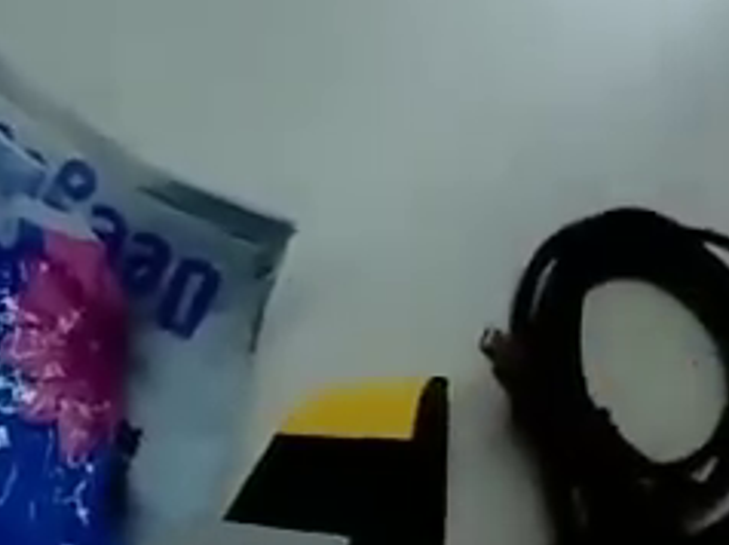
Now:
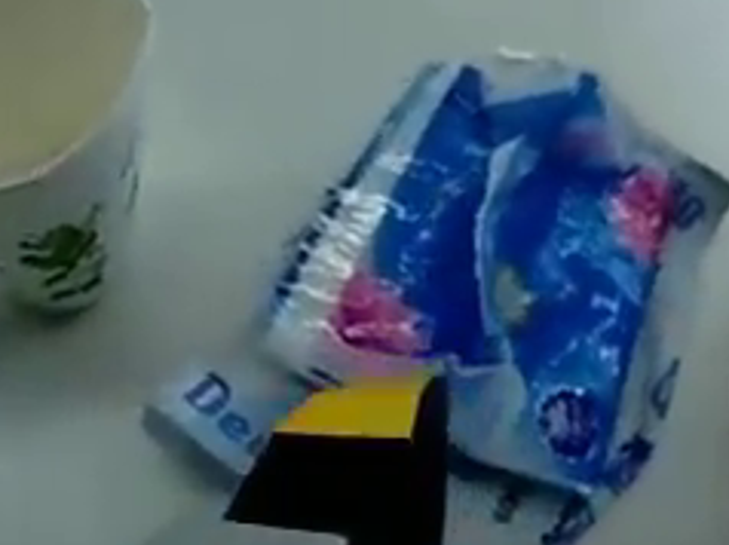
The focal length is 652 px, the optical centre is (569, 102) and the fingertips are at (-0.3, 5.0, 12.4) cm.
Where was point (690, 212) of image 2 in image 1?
[192, 295]
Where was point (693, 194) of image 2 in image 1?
[188, 257]
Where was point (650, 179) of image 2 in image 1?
[63, 253]
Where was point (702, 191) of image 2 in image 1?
[209, 245]
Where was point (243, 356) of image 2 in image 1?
out of view
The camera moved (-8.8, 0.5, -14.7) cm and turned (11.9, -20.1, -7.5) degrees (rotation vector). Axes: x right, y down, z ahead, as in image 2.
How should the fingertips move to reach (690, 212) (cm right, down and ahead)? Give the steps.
Same point in image 1: (192, 295)
Lens distortion: too large to triangulate
Depth ≈ 26.5 cm
Right of the camera ≈ 5.0 cm
Down from the camera ≈ 4.6 cm
From the fingertips = (right, down, depth) − fingertips = (5.0, 4.6, 26.5) − (-0.3, 5.0, 12.4) = (5.3, -0.4, 14.1) cm
Would the fingertips close on that exact spot? no
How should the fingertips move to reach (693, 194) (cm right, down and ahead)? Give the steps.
Same point in image 1: (188, 257)
Lens distortion: too large to triangulate
Depth ≈ 26.6 cm
Right of the camera = (x − centre x) × depth ÷ focal length = (693 − 569) × 26.6 ÷ 652 = 5.1 cm
Down from the camera = (y − centre y) × depth ÷ focal length = (194 − 102) × 26.6 ÷ 652 = 3.8 cm
From the fingertips = (right, down, depth) − fingertips = (5.1, 3.8, 26.6) − (-0.3, 5.0, 12.4) = (5.4, -1.2, 14.2) cm
Would the fingertips close on that exact spot? no
